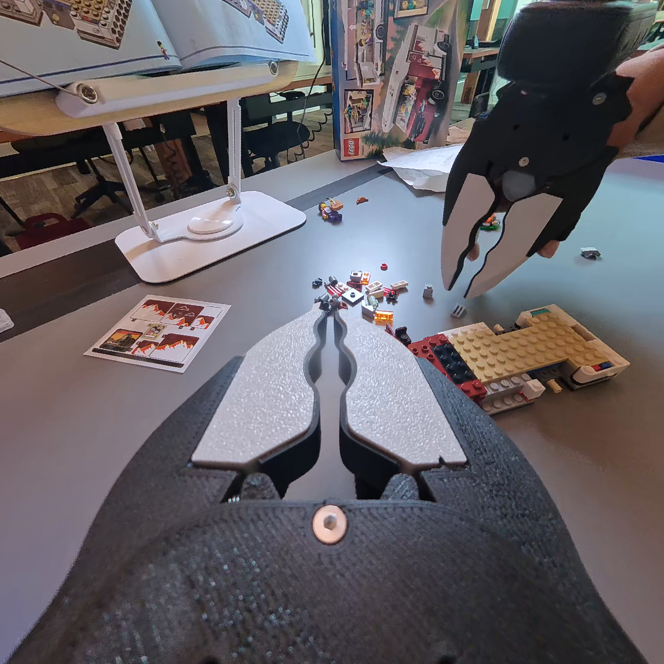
<question>i need the depth for the white book stand at (214, 232)
A: 1349 mm
B: 369 mm
C: 2579 mm
D: 705 mm</question>
<answer>B: 369 mm</answer>
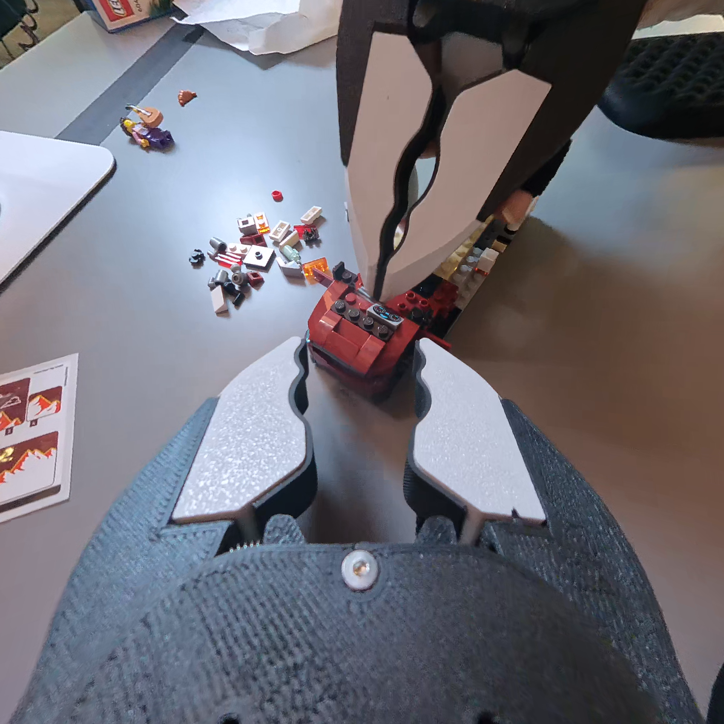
<question>i need the depth for point (629, 48)
A: 269 mm
B: 426 mm
C: 677 mm
D: 1075 mm</question>
<answer>A: 269 mm</answer>
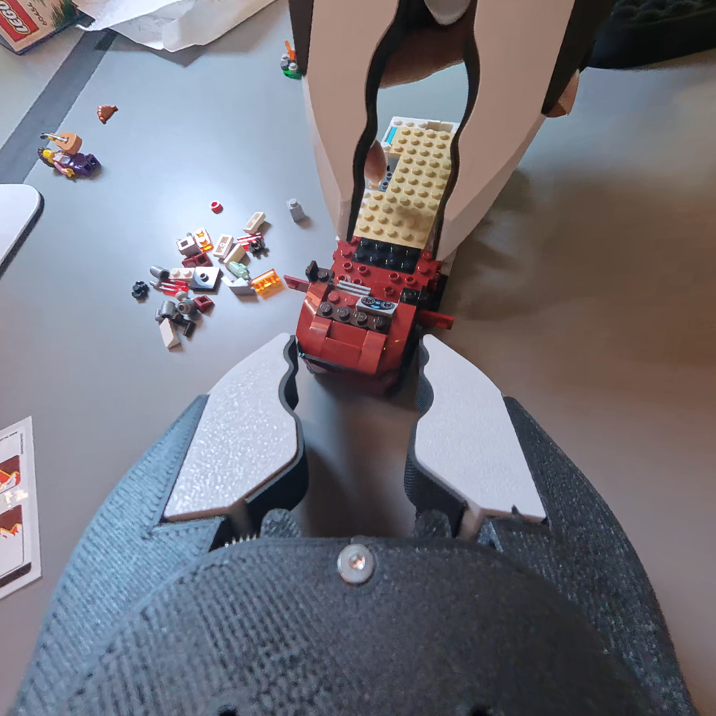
<question>i need the depth for the glossy sticker sheet at (15, 503)
A: 85 mm
B: 150 mm</question>
<answer>B: 150 mm</answer>
